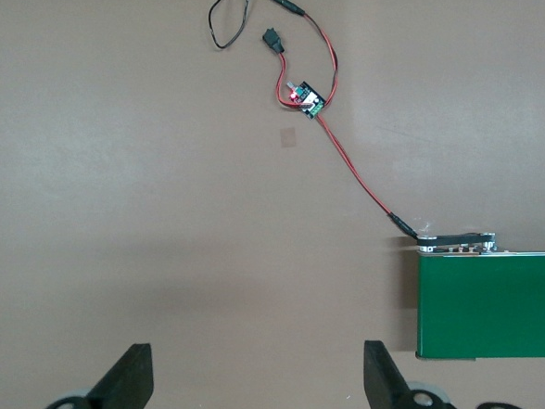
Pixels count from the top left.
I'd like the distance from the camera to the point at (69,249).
Seen from the camera, the point at (69,249) lies at a depth of 59.9 centimetres.
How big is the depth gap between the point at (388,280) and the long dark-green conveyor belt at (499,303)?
The point at (388,280) is farther from the camera than the long dark-green conveyor belt at (499,303) by 7.9 centimetres.
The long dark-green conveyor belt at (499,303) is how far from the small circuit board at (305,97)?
The small circuit board at (305,97) and the long dark-green conveyor belt at (499,303) sit about 40.9 centimetres from each other.
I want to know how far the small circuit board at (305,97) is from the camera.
Measured from the camera, the small circuit board at (305,97) is 55.1 centimetres away.
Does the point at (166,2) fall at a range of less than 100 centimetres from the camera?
Yes.
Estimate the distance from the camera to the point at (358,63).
The camera depth at the point at (358,63) is 55.3 centimetres.
